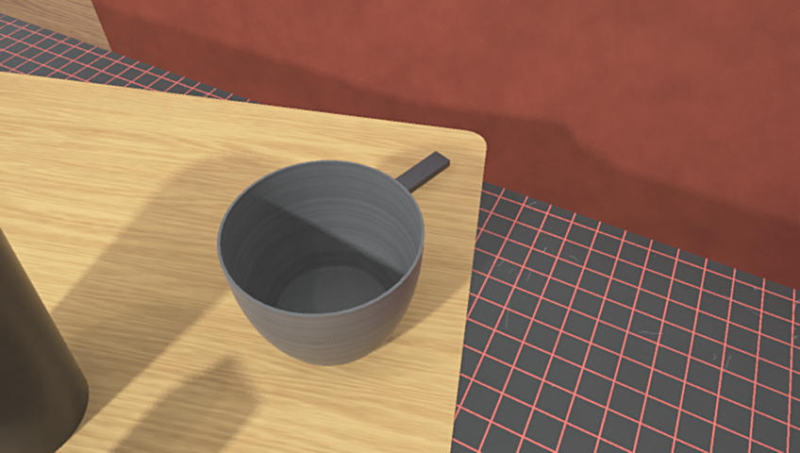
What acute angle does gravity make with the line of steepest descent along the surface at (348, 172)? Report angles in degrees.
Around 1°.
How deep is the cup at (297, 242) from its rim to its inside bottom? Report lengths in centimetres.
Around 6 centimetres.
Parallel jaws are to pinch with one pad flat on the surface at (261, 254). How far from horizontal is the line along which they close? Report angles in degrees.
Around 14°.
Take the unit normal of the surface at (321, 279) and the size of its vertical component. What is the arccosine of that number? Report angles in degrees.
Around 0°.
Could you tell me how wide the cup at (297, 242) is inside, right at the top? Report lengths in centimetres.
Around 8 centimetres.
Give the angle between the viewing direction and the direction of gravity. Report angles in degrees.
Around 41°.
